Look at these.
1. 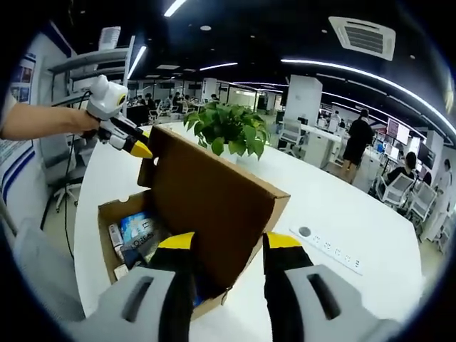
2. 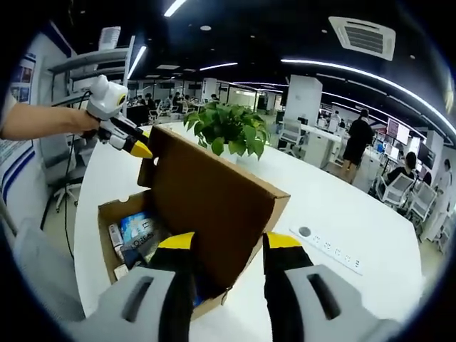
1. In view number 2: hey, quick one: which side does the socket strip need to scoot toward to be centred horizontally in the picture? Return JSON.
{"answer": "left"}
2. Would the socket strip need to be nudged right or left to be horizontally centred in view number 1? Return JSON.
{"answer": "left"}
